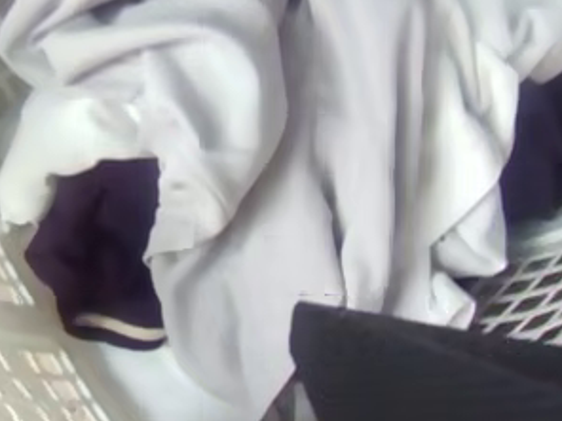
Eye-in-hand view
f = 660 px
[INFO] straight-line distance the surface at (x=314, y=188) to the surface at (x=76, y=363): 6.8 inches
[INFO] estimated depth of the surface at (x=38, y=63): 13.7 inches
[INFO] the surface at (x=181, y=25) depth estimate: 12.2 inches
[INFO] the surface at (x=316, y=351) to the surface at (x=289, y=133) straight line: 9.0 inches
